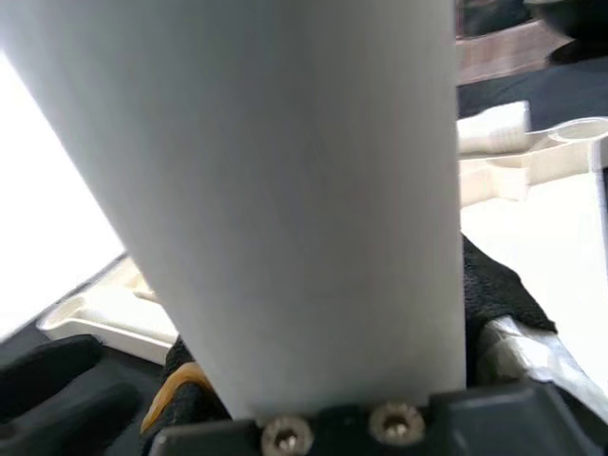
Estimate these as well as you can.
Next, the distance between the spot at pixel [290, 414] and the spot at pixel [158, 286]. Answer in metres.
0.033 m.

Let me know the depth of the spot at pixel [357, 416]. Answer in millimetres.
63 mm.

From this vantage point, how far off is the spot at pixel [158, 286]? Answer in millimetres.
60 mm.

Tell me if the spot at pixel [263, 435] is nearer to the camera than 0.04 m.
No.

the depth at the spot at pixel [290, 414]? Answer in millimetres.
68 mm.

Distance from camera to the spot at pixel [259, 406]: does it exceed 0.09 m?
No.

